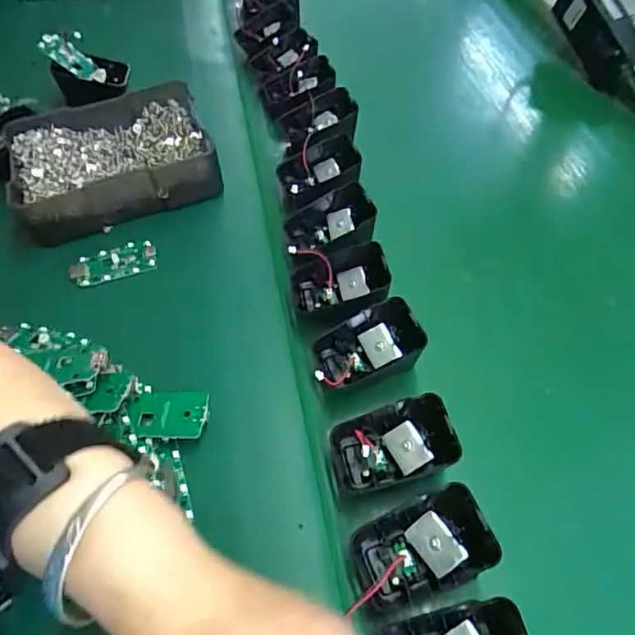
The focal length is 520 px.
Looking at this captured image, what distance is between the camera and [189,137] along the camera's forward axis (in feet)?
1.506

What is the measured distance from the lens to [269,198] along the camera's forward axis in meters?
0.471

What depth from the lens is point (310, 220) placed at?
42.4 centimetres

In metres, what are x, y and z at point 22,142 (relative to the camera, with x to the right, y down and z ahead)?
(-0.249, -0.148, 0.437)

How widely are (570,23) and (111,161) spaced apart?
50.2cm

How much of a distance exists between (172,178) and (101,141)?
0.103 m

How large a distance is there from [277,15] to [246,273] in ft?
1.002

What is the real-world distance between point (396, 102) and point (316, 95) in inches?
61.36

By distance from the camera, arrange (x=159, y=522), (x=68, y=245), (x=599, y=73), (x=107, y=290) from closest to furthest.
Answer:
(x=159, y=522) → (x=68, y=245) → (x=107, y=290) → (x=599, y=73)

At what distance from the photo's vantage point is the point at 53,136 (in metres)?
0.451

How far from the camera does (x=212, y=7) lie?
642 millimetres

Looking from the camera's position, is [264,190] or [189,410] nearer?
[189,410]

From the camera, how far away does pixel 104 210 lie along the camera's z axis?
0.415 meters

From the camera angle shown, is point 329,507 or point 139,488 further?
point 329,507

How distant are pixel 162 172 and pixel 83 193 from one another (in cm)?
6.1

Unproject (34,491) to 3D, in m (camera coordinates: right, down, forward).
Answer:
(-0.107, 0.066, 0.195)

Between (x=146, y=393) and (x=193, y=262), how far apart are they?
170 millimetres

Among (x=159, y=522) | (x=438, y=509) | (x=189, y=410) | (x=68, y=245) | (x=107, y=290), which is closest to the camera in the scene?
(x=159, y=522)

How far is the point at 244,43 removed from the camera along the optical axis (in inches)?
22.99

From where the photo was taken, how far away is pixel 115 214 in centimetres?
42.2

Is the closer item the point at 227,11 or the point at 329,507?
the point at 329,507

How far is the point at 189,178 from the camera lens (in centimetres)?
42.6

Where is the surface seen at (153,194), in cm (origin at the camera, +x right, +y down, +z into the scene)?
(-13.3, -10.0, 42.0)
